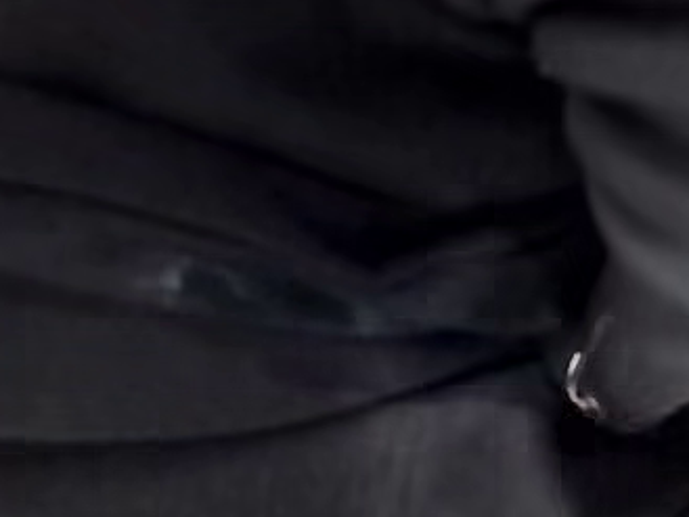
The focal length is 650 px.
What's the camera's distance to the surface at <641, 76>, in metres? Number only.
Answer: 0.050
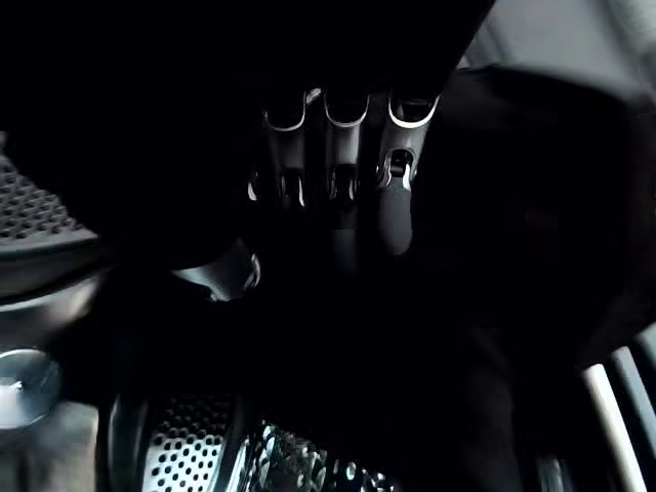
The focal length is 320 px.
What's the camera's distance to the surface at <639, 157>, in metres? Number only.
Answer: 0.097
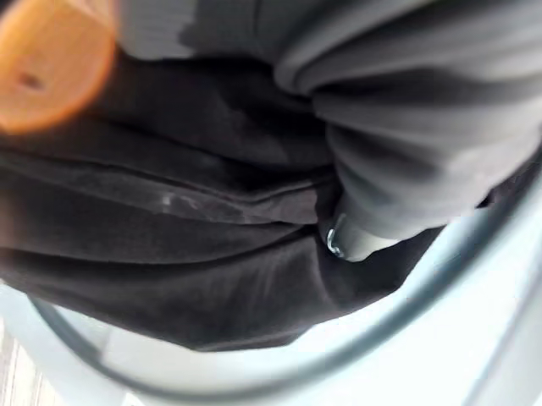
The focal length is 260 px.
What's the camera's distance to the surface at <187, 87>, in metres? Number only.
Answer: 0.078
